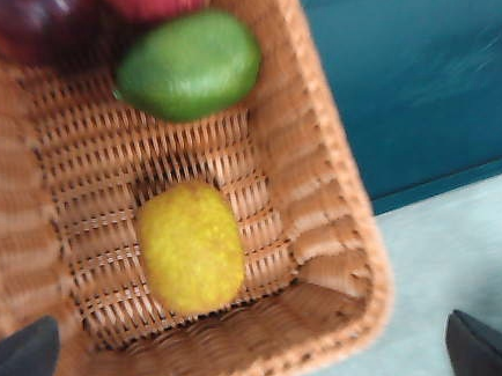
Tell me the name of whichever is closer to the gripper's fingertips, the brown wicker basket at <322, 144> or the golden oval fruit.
golden oval fruit
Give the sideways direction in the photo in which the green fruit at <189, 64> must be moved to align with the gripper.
right
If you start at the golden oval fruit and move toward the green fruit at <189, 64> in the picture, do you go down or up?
up
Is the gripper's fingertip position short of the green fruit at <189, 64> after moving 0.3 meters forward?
No
